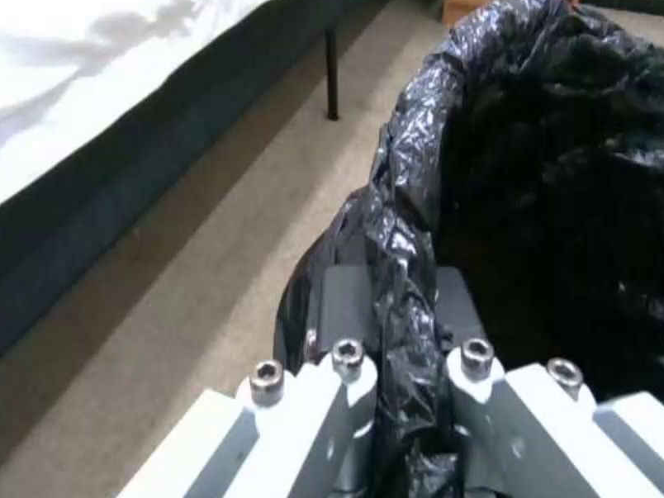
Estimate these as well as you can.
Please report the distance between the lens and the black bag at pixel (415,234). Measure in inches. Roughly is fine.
~4 inches
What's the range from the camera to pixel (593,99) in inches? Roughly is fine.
~6 inches
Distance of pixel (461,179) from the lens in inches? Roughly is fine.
~7 inches
